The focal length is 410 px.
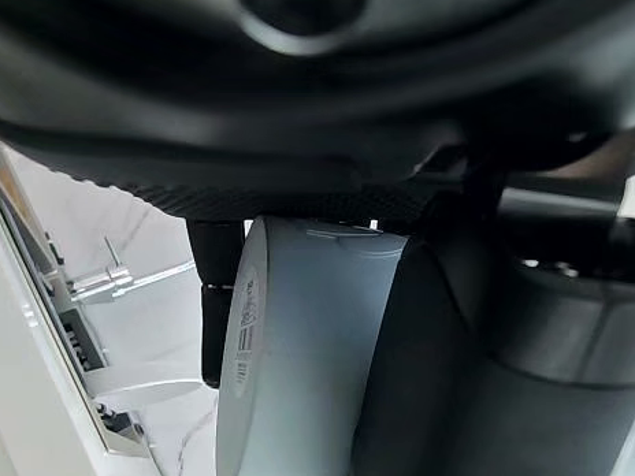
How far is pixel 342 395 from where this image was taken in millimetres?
86

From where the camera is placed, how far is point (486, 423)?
0.060 m

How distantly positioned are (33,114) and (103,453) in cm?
37.7

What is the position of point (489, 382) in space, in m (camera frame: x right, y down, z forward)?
(0.025, 0.021, 0.059)

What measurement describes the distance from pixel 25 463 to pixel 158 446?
532 mm

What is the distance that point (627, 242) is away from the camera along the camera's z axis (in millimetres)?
56

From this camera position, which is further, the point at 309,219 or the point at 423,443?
the point at 309,219

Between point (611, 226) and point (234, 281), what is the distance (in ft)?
0.331

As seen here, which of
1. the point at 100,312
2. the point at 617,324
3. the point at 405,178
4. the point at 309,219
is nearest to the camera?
the point at 617,324

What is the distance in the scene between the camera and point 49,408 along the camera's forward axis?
0.947ft

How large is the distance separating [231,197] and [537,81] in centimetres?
5.7

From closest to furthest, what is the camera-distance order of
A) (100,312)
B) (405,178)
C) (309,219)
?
(405,178), (309,219), (100,312)

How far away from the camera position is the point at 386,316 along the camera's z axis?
82mm

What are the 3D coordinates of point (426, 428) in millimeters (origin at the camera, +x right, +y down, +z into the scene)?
(18, 32, 66)

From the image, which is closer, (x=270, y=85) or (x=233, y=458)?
(x=270, y=85)

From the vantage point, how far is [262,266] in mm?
96

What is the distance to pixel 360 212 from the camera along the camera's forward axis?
95 mm

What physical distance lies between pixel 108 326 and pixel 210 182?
845 millimetres

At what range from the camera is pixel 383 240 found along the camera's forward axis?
9.5 centimetres

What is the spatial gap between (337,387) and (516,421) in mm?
37

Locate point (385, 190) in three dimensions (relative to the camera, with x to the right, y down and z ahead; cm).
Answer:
(1.3, -0.9, 8.1)

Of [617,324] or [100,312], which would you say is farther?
[100,312]

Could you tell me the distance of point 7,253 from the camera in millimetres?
345
